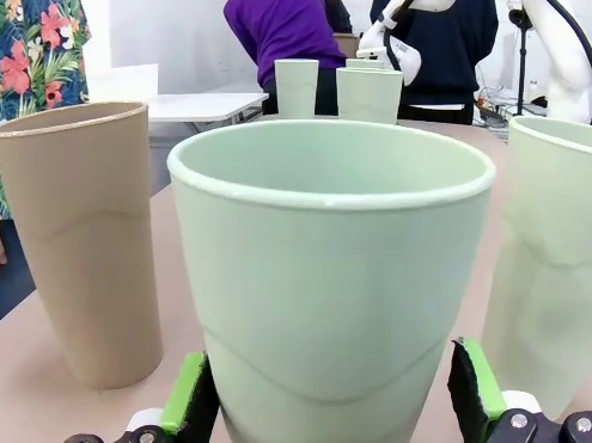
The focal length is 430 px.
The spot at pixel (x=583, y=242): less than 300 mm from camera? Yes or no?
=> Yes
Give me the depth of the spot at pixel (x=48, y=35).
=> 615 mm
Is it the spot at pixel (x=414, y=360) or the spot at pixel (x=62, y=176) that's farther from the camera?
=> The spot at pixel (x=62, y=176)
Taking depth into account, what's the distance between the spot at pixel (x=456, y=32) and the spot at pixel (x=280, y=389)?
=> 1568 mm
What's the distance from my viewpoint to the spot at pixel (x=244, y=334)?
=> 85 mm
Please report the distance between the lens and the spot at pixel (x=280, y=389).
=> 89 mm
